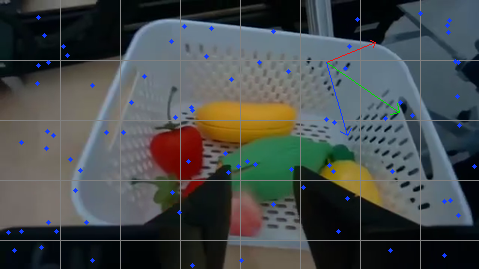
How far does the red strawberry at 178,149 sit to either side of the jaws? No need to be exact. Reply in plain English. 62 millimetres to the left, more or less.
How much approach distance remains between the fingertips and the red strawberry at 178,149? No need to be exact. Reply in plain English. Roughly 86 millimetres.
